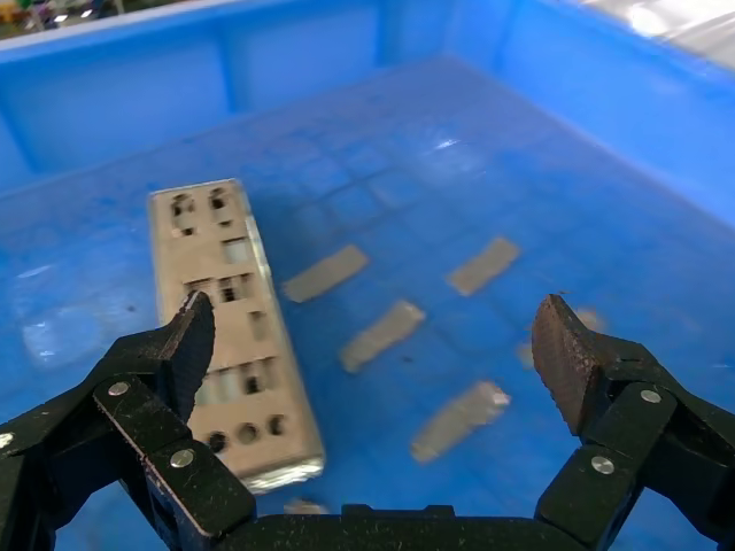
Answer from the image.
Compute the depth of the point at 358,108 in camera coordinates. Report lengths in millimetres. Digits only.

351

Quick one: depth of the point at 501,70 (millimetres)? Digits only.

382

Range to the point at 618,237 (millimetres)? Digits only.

281

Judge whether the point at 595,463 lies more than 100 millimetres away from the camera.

No.

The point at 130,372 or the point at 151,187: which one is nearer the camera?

point at 130,372

